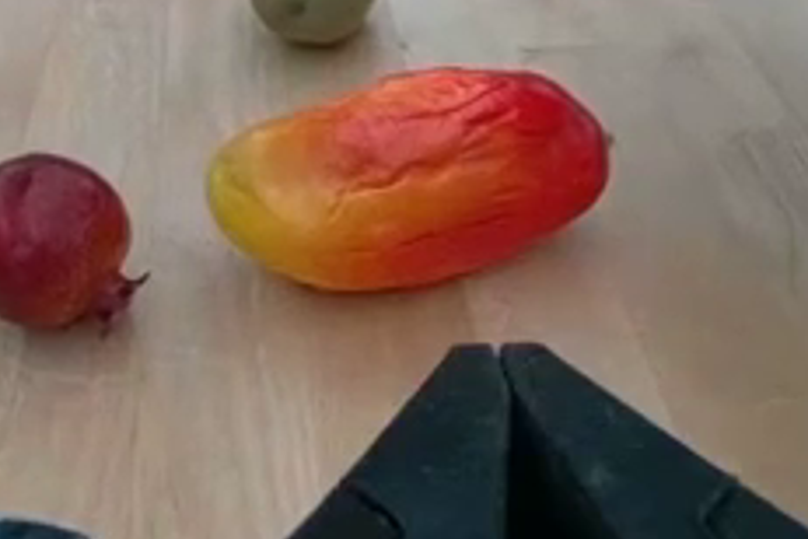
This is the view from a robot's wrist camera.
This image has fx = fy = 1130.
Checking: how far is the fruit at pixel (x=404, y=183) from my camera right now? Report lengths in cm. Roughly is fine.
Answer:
32 cm
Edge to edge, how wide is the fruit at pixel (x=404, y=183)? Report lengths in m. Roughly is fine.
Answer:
0.06 m
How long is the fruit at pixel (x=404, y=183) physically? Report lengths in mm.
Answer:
115 mm
